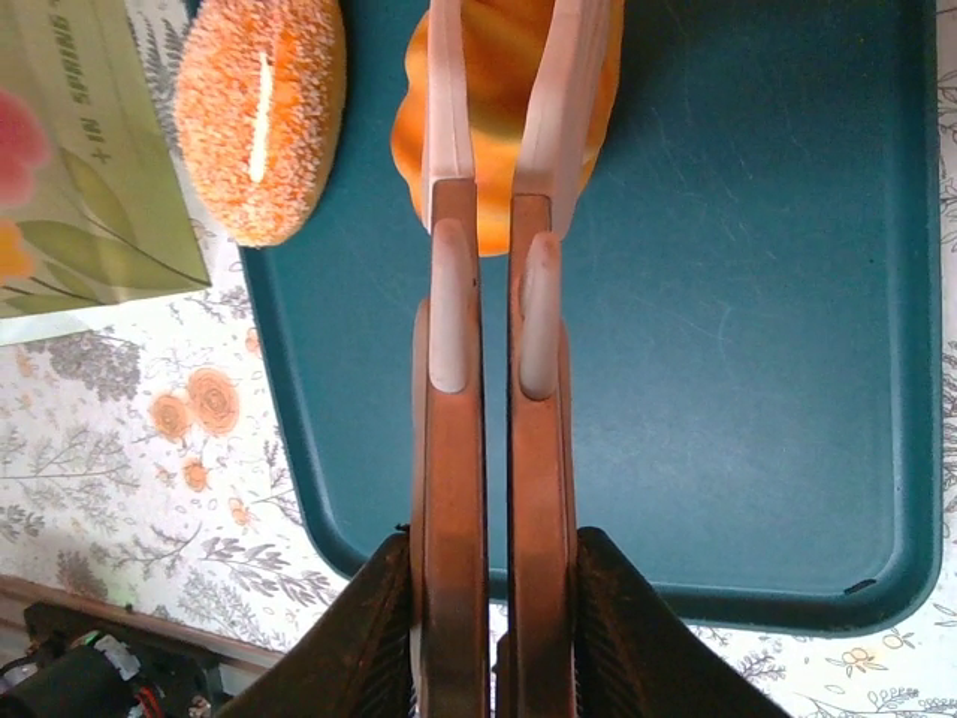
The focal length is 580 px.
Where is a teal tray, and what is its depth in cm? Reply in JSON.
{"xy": [752, 246], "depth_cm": 19.6}
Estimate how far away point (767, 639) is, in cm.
22.9
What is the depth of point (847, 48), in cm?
17.5
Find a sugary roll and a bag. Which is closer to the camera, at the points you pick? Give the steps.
Sugary roll: pixel (260, 86), depth ~ 20.8 cm
Bag: pixel (97, 238), depth ~ 25.6 cm
Depths: 20.8 < 25.6
Answer: sugary roll
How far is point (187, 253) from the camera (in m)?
0.298
